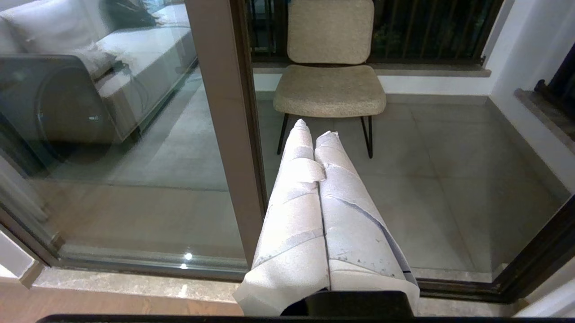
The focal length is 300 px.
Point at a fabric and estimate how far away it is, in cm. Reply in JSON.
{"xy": [324, 92], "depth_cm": 175.2}
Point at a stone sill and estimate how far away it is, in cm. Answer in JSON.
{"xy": [392, 70], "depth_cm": 222.9}
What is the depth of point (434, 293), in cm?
124.3
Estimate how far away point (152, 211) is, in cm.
100.9
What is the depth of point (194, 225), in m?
1.04
